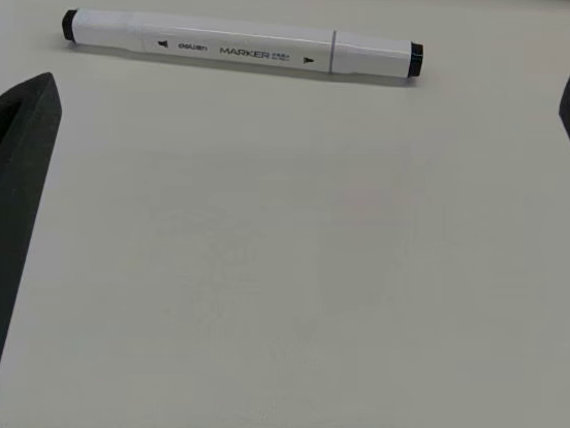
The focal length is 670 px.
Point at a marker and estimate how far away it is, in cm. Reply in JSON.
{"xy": [303, 49], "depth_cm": 27.6}
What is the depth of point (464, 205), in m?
0.229
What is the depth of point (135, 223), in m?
0.222
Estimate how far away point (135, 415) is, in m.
0.175
